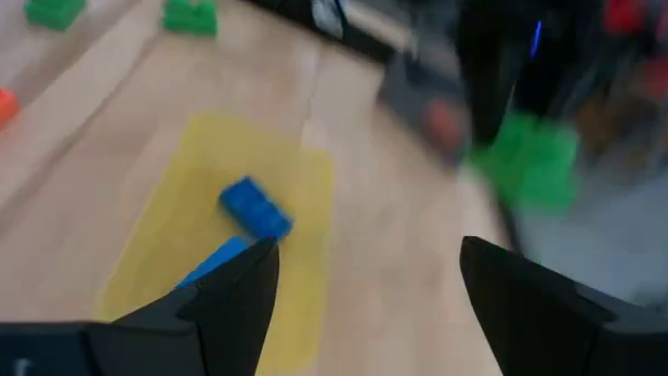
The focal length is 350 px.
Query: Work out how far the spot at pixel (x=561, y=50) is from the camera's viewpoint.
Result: 0.213 m
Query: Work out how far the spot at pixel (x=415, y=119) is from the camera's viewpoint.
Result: 0.502 m
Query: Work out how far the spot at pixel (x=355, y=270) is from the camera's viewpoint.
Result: 0.339 m
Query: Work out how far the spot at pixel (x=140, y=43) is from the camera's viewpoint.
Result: 0.385 m
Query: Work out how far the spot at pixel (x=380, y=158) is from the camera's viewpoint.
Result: 0.456 m
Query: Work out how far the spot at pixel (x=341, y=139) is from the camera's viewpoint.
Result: 0.445 m
